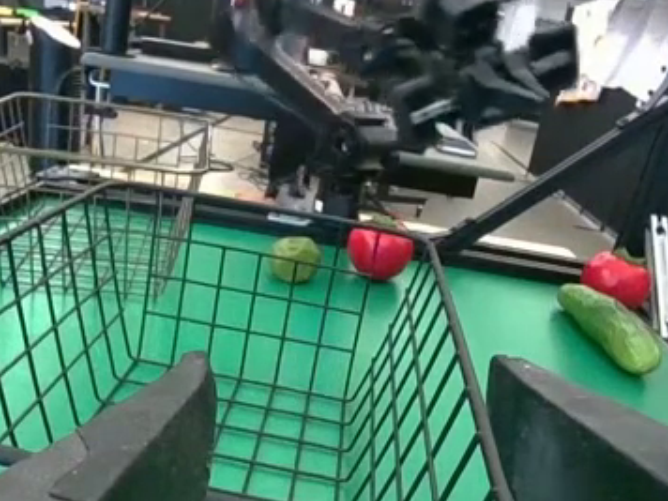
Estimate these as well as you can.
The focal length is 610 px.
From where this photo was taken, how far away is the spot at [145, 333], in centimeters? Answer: 45.8cm
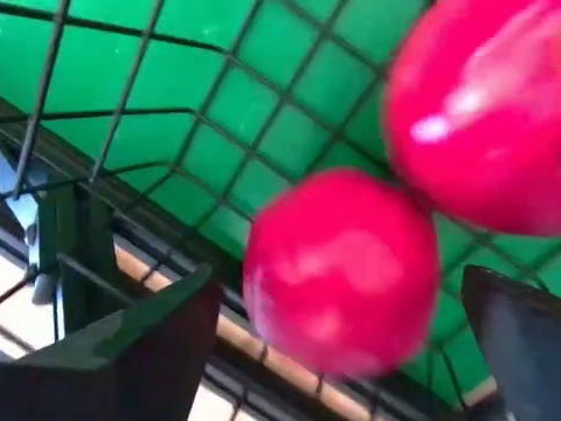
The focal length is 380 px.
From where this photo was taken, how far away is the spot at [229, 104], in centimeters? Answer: 16.7cm
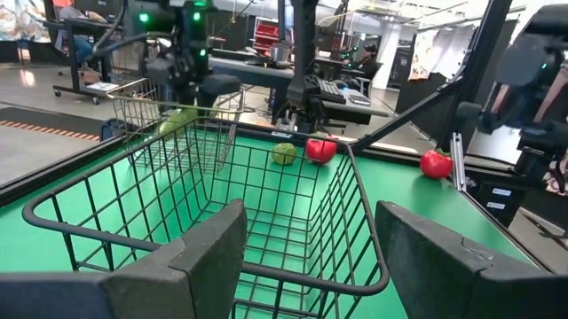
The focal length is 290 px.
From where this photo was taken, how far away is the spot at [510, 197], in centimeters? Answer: 74.2cm
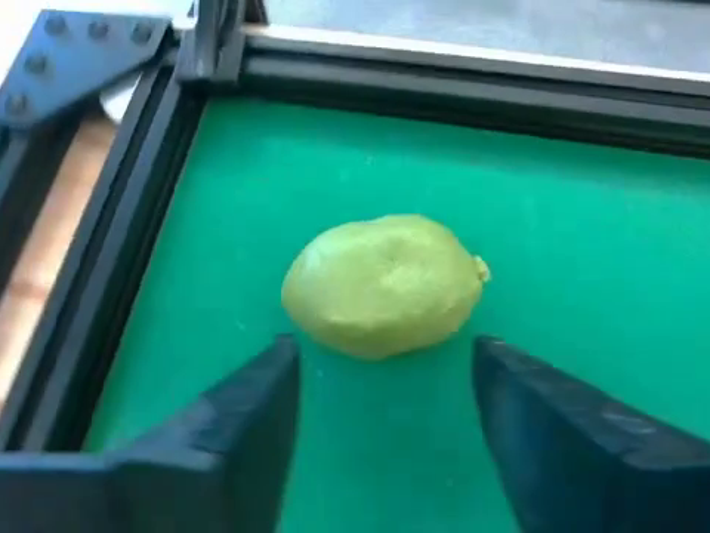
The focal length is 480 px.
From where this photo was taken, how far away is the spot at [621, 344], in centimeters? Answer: 16.6cm
